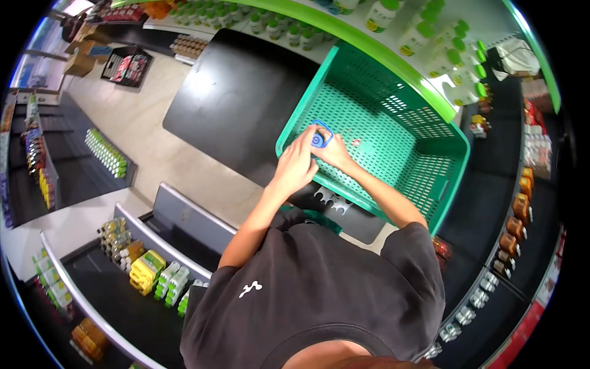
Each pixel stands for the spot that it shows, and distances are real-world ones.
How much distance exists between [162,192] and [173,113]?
0.91 meters

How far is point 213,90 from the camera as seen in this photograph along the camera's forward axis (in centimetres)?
73.9

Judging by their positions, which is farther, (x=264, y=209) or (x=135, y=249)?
(x=135, y=249)

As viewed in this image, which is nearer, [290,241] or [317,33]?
[290,241]

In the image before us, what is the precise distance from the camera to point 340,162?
1.505 feet

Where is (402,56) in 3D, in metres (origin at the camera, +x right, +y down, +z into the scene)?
(0.306, -0.325, 0.335)

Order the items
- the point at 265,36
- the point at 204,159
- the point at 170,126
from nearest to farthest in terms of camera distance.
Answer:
the point at 265,36
the point at 170,126
the point at 204,159

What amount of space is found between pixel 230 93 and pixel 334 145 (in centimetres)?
54.6

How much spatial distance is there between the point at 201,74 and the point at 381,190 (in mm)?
876

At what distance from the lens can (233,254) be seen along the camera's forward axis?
1.320ft

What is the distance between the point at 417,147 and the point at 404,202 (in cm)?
53.3

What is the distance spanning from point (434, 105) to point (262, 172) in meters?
0.71

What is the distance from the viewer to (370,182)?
426 mm

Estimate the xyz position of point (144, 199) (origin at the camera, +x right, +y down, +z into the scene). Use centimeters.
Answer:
(-139.2, 16.2, 150.8)

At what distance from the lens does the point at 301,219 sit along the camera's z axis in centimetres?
59.1

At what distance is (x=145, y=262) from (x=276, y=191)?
0.93 m

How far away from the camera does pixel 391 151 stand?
2.439ft

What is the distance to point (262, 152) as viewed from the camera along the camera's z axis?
79.5 centimetres

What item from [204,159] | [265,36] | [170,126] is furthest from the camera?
[204,159]

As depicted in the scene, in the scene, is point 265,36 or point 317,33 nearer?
point 317,33

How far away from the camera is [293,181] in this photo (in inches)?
16.43

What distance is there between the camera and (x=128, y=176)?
143.9cm

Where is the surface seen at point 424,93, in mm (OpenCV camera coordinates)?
(407, -259, 389)
